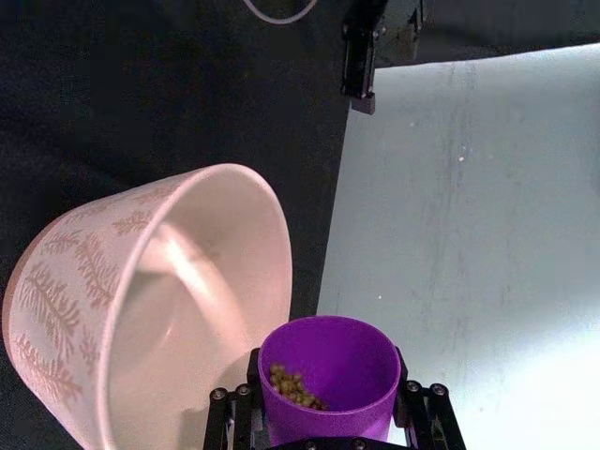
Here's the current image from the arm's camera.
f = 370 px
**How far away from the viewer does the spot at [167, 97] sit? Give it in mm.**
~221 mm

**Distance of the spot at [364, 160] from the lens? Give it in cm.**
~87.8 cm

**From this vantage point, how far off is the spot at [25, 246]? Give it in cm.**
~15.3 cm

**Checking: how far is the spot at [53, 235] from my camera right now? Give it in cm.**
~14.5 cm

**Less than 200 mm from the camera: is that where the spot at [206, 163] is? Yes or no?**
No

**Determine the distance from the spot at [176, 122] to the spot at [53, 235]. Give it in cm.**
~11.1 cm

